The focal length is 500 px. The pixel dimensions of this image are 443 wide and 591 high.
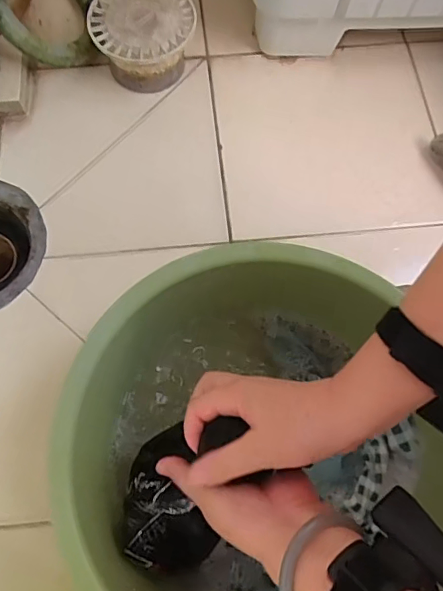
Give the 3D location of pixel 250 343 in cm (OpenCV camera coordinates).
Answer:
(3.1, 5.1, 55.8)

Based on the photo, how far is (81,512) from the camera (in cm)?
41.8

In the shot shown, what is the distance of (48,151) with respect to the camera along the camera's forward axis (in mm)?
693

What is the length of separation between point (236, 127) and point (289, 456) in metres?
0.490

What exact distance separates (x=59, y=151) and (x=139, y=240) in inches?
7.88

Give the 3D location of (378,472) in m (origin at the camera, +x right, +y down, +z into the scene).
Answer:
(0.153, 0.173, 0.512)

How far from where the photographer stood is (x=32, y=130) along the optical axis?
26.70 inches

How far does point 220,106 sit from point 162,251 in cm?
23.0

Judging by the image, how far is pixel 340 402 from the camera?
33.0cm

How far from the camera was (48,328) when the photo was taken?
23.31 inches

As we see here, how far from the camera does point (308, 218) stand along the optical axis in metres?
0.657

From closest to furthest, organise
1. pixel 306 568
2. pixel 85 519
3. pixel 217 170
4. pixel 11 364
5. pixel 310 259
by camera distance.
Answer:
pixel 306 568 → pixel 85 519 → pixel 310 259 → pixel 11 364 → pixel 217 170

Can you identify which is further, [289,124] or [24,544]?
[289,124]

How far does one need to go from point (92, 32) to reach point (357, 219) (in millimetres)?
431

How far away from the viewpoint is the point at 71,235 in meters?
0.625

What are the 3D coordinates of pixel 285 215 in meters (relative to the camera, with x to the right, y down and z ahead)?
(0.083, -0.107, 0.655)

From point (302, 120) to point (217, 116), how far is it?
0.416 feet

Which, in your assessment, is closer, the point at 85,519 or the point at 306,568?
the point at 306,568

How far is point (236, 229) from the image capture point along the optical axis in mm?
648

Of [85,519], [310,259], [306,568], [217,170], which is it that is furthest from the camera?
[217,170]

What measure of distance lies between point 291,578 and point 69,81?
66.0 cm

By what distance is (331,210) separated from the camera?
66.5 cm

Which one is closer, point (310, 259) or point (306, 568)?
point (306, 568)
